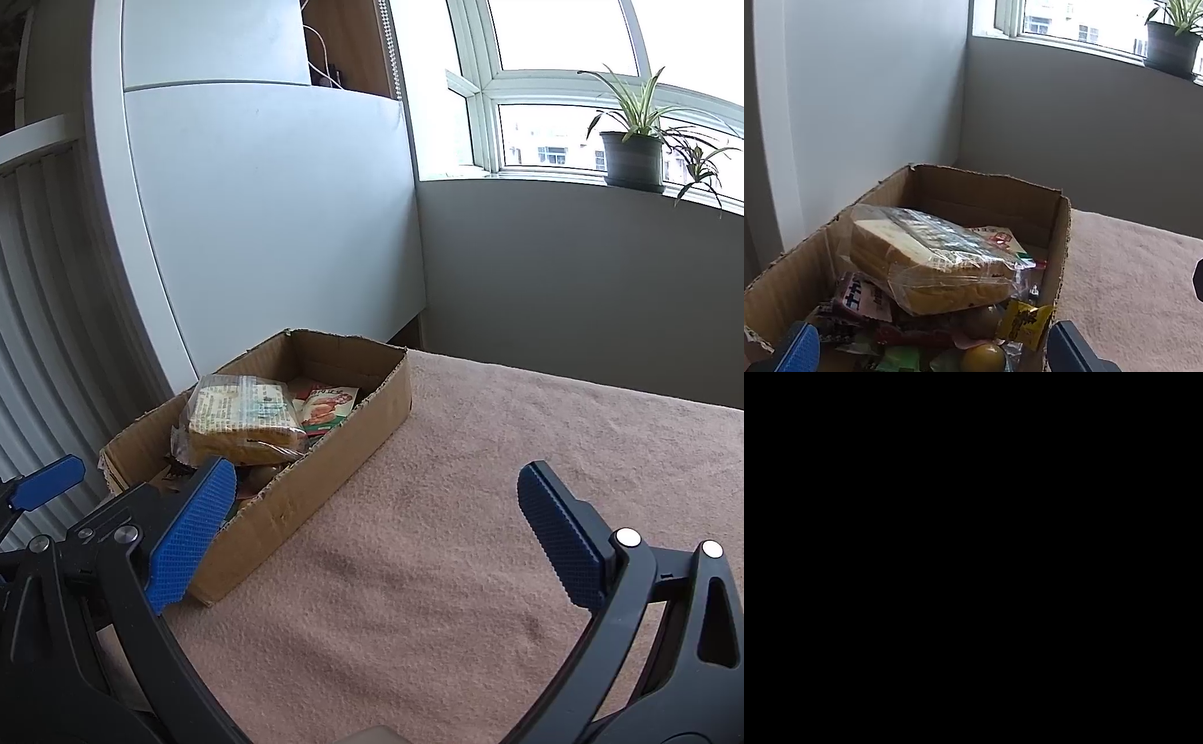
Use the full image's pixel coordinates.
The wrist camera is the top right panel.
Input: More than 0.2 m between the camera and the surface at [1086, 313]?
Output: yes
